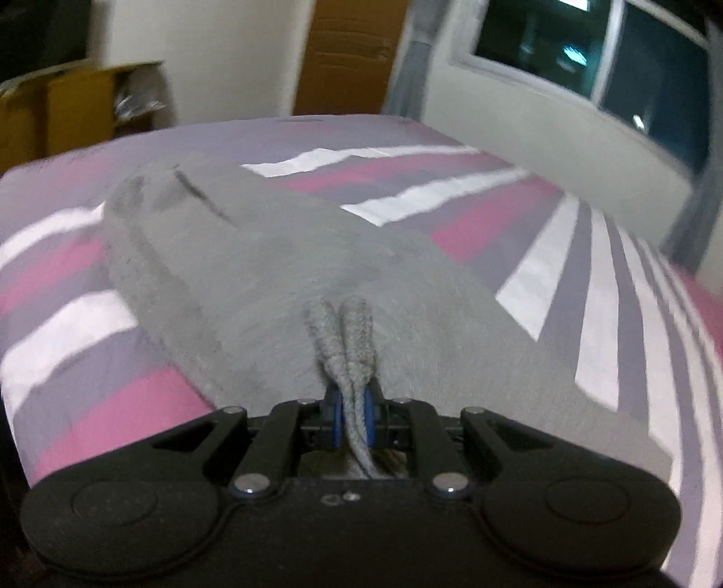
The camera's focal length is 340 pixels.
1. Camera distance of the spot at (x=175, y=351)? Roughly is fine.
6 in
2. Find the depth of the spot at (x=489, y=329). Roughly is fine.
9 in
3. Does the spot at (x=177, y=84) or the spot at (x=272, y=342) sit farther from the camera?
the spot at (x=177, y=84)
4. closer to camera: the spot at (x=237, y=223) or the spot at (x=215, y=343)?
the spot at (x=215, y=343)
